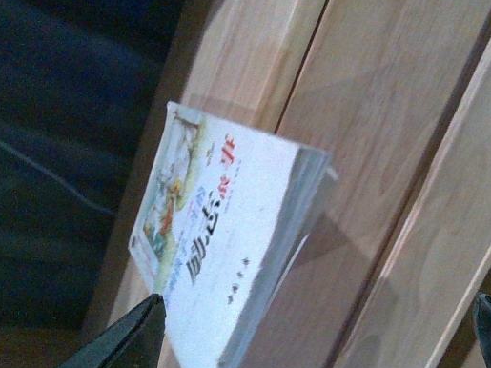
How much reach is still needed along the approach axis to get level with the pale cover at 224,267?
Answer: about 0.081 m
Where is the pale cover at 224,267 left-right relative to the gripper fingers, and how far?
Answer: left: 0.040 m
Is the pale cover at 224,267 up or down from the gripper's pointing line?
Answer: down
